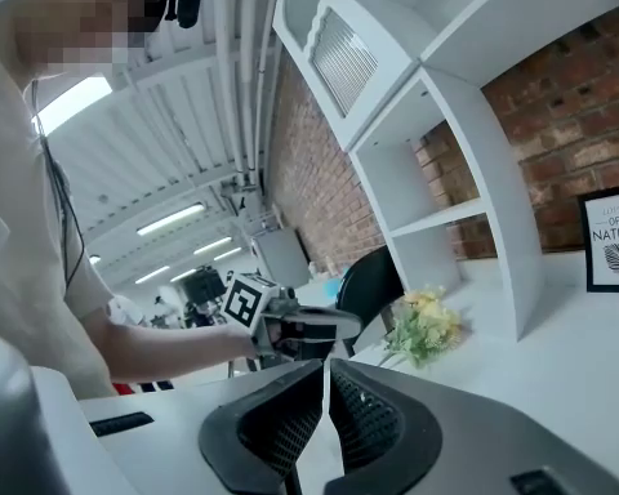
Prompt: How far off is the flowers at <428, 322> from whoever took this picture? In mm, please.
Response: 322 millimeters

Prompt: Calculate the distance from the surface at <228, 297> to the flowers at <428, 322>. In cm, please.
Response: 36 centimeters

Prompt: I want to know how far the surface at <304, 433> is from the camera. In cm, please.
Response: 8 centimeters

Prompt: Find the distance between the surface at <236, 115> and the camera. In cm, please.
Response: 163 centimeters

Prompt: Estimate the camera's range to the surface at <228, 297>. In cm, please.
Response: 26 centimeters

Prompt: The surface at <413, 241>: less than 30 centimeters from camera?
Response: nope

